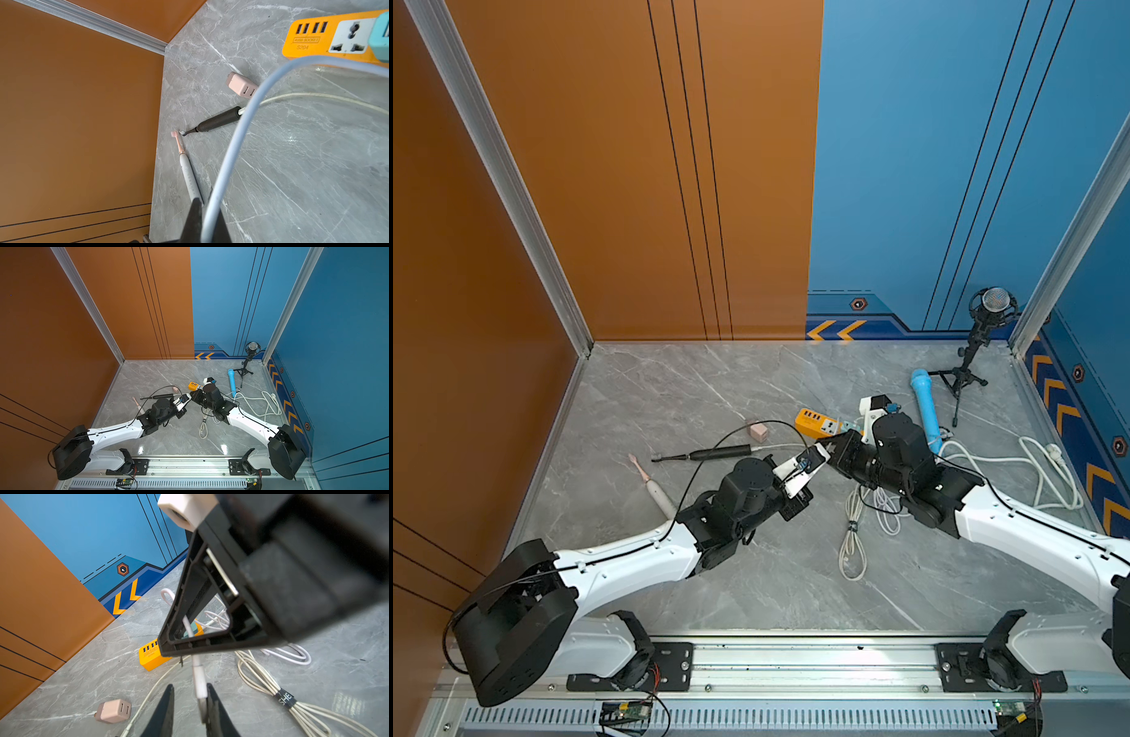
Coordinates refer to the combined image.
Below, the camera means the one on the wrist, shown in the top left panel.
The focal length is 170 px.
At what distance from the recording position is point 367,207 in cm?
17.0

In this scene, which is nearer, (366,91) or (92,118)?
(366,91)

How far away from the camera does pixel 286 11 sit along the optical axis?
26.7 cm

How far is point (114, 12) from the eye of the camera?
61.2 cm

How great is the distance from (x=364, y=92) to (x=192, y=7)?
0.547 metres

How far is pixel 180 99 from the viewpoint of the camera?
56.5 cm

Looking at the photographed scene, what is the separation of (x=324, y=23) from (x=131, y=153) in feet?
2.195

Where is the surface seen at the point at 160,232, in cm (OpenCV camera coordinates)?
(-10.4, 32.3, 56.5)

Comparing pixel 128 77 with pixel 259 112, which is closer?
pixel 259 112

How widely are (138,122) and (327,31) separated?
0.648 meters

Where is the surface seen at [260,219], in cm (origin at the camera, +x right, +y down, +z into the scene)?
(10.6, 14.3, 27.3)

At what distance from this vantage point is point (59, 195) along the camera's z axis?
56.4cm

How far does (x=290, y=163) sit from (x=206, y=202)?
21.7cm

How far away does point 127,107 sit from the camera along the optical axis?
68.3cm

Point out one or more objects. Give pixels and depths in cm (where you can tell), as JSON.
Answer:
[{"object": "power strip", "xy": [309, 48], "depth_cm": 20.3}, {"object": "charging cable", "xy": [230, 159]}]

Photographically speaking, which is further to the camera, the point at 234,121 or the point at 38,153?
the point at 38,153

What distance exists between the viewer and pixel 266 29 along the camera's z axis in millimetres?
298

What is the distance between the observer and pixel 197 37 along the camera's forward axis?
1.674ft
